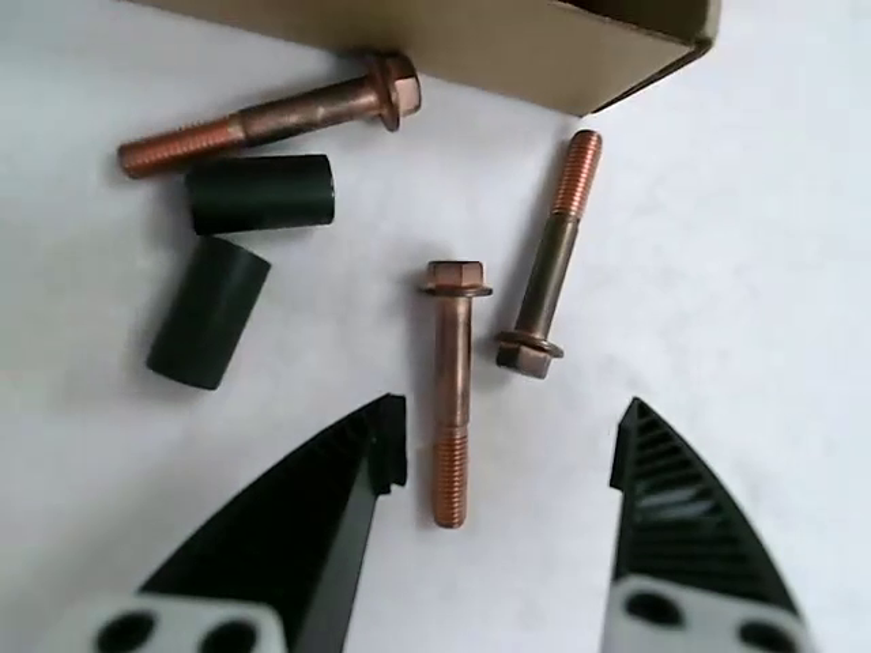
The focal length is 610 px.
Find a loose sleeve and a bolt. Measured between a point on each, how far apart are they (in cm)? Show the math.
Loose sleeve: at (259, 193), depth ~ 15.5 cm
Bolt: at (451, 388), depth ~ 17.6 cm
Difference in the image plane ~ 7.1 cm
Depth difference = 17.6 - 15.5 = 2.1 cm
Straight-line distance = sqrt(difference in the image plane**2 + depth difference**2) = sqrt(7.1**2 + 2.1**2) = 7.4 cm
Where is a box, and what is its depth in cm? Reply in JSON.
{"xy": [546, 41], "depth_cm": 15.4}
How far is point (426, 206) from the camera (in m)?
0.185
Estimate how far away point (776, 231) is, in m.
0.223
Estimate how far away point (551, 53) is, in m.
0.159
